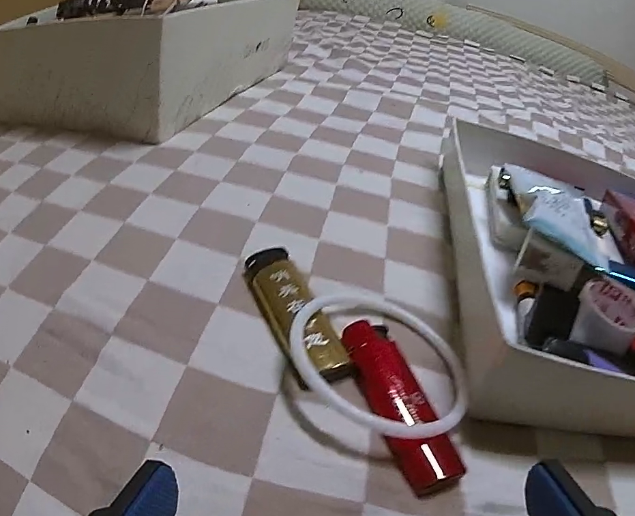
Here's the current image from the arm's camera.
> Give me the range from the camera to the surface at (231, 501). (in cm) Number only.
12.0
> The surface at (79, 302) — depth? (in cm) Number only.
18.1
> Find the real distance, not the image one, between the surface at (79, 302) and the surface at (231, 501). (in cm) Number only.
12.2
